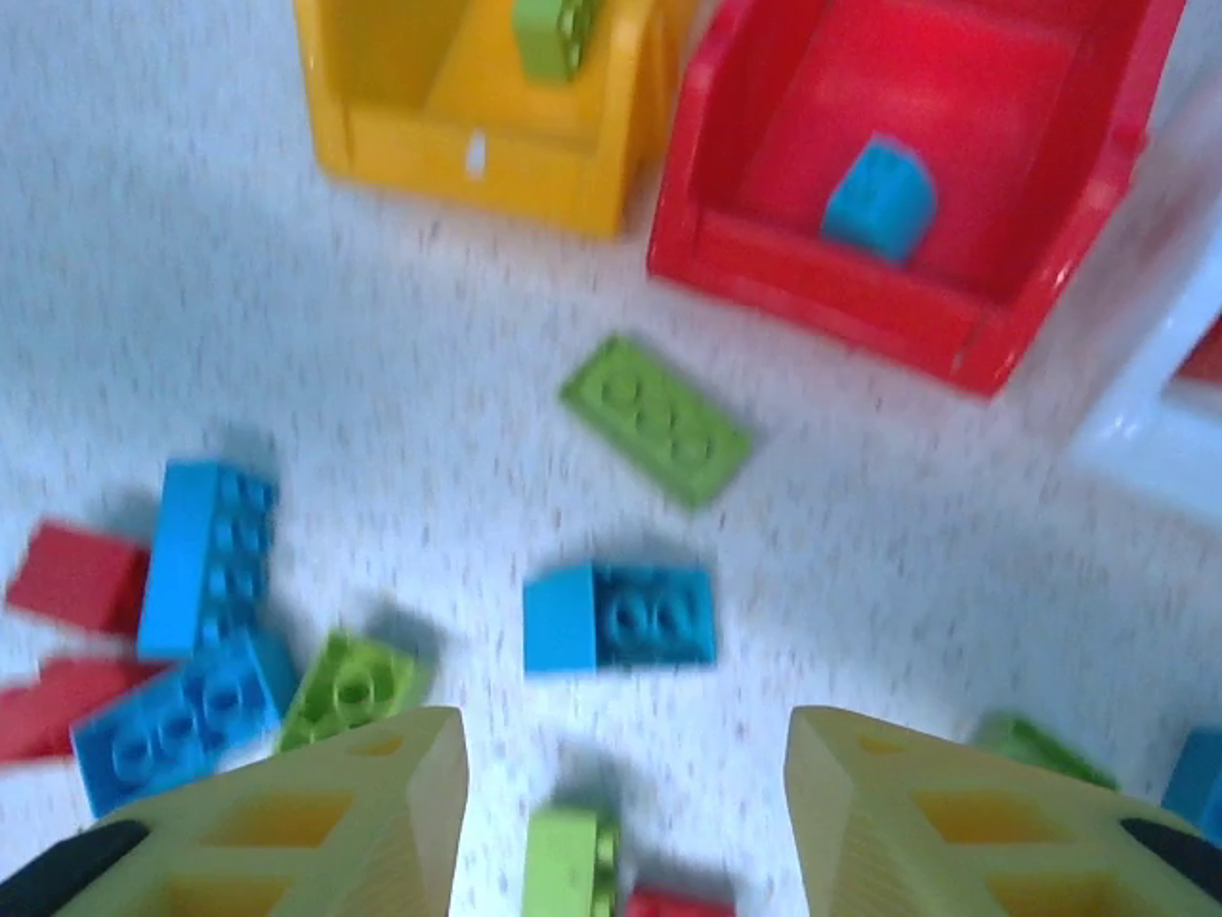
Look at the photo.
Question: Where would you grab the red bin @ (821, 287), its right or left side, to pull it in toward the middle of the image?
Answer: left

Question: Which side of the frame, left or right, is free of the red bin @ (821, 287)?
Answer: left

